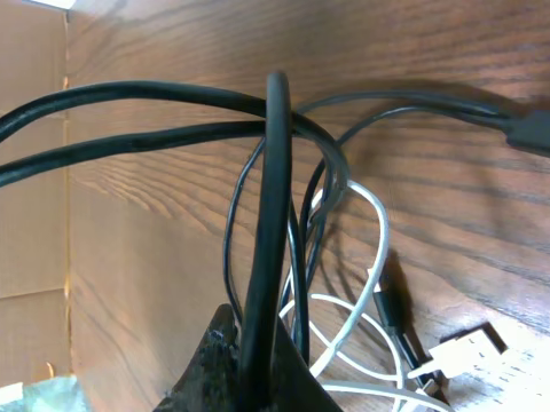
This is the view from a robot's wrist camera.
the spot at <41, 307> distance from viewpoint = 77.2 cm
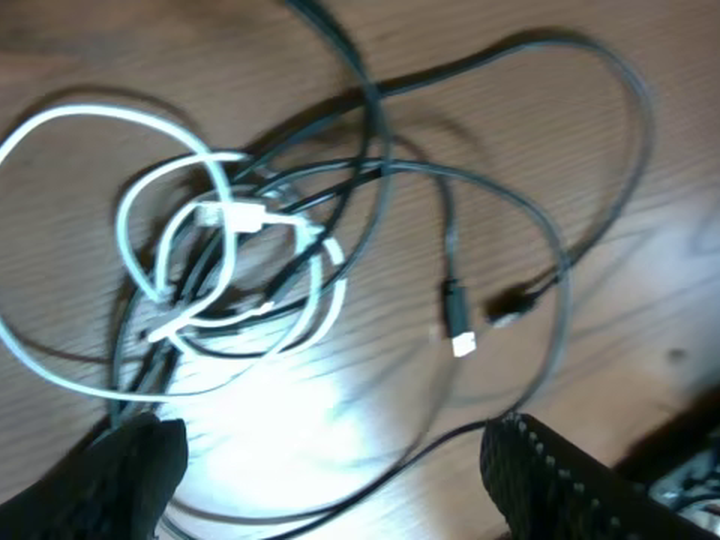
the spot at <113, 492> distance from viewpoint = 7.1 cm
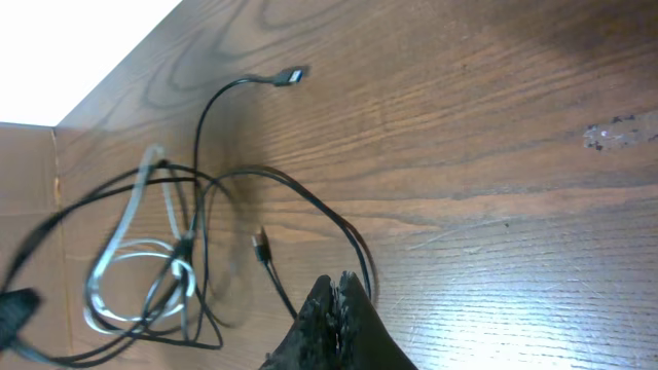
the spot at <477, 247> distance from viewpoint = 23.7 cm
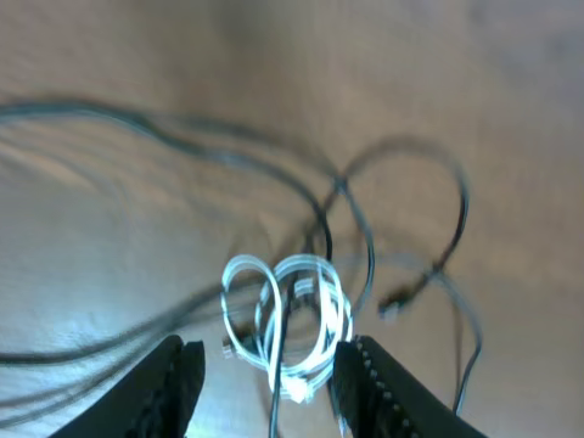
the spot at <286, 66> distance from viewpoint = 32.9 cm
